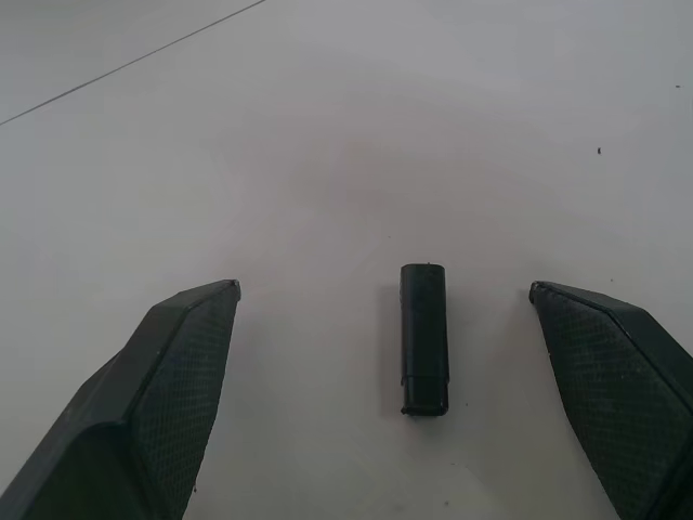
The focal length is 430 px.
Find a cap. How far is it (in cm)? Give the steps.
Position in the image: (423, 337)
Opposite edges: (423, 263), (425, 415)
Size in pixels = √((425 - 423)² + (415 - 263)²) = 152 px
Real size ≈ 3.4 cm
Distance = focal length × real size / size in pixels = 430 × 3.4 / 152 = 9.6 cm
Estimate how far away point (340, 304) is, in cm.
11.0
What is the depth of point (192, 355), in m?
0.07
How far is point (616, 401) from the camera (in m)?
0.07
